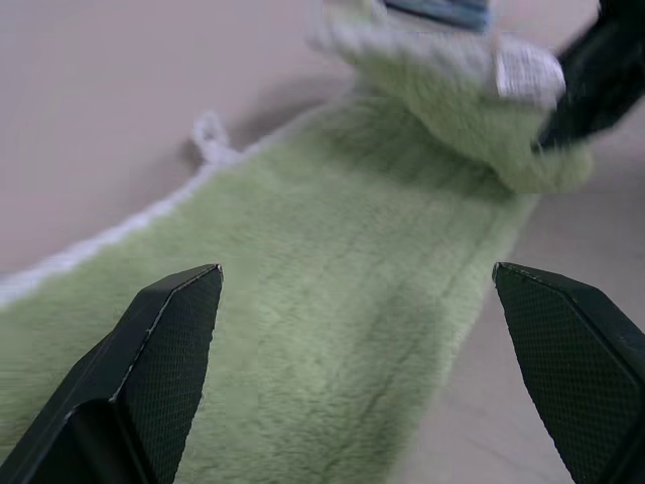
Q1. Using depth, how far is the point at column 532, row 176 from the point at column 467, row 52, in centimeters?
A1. Around 5.6 centimeters

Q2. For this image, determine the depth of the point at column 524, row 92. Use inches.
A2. Around 5.0 inches

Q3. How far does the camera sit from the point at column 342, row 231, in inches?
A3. Around 5.6 inches

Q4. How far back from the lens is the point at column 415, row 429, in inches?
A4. Around 4.2 inches

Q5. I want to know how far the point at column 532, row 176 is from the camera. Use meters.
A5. Around 0.153 meters

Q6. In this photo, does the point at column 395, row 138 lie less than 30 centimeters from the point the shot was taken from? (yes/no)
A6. Yes

